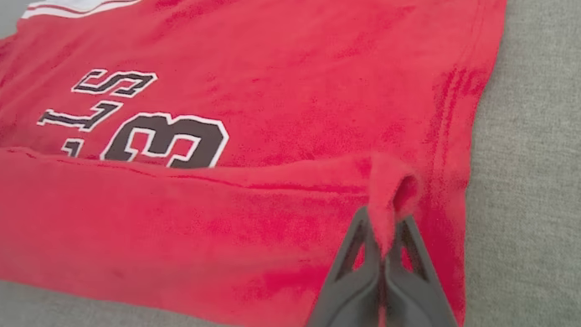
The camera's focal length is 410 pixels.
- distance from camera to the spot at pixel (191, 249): 16.9 cm
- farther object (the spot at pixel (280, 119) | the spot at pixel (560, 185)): The spot at pixel (280, 119)
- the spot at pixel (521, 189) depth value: 17.5 cm
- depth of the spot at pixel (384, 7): 25.5 cm
